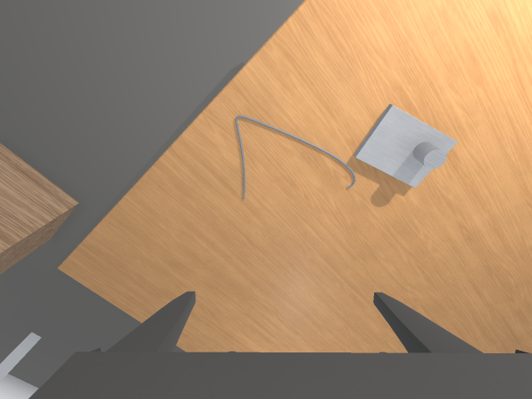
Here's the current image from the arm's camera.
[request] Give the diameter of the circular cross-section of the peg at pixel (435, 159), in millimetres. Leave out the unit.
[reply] 29
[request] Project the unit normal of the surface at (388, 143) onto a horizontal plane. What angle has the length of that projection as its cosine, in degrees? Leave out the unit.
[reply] 90
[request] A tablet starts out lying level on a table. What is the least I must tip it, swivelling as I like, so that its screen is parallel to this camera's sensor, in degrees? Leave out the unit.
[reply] 30
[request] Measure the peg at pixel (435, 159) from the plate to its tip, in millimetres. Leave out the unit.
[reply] 37
